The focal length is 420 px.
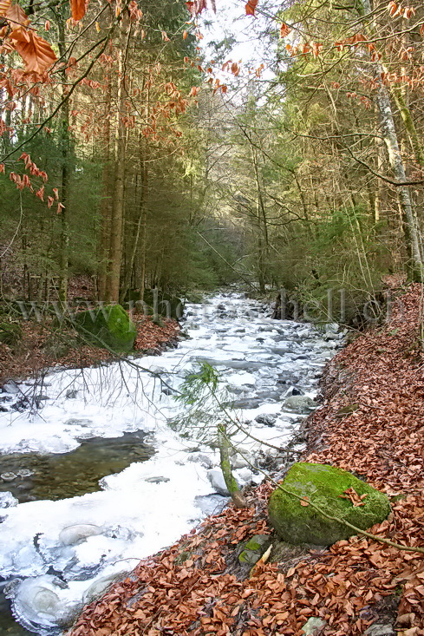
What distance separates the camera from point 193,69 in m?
14.2

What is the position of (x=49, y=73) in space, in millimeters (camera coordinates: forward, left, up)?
(2949, 1139, 1718)

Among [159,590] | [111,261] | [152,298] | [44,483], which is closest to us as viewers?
[159,590]

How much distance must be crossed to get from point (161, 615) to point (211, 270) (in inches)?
801

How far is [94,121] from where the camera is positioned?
9.53 metres

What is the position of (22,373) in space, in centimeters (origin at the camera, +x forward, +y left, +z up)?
(934, 420, -123)

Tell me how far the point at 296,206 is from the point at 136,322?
310 inches

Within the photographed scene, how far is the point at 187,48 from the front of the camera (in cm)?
1366

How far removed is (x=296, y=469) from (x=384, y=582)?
1519mm

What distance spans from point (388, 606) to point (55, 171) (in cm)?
1157

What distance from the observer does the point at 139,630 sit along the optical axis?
10.1ft

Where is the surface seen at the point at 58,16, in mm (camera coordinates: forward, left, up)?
(2838, 1038, 2034)

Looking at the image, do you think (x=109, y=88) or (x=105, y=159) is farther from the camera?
(x=105, y=159)

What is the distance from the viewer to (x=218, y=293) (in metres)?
30.1

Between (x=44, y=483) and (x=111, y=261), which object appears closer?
(x=44, y=483)

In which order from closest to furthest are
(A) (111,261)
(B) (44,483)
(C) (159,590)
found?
(C) (159,590), (B) (44,483), (A) (111,261)

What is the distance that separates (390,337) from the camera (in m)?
9.23

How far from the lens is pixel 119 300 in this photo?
15359mm

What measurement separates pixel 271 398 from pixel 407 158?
583 centimetres

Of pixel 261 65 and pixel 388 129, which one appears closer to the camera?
pixel 261 65

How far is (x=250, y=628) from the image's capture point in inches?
107

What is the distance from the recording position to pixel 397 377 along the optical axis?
6914 mm

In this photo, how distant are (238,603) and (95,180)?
41.0 feet
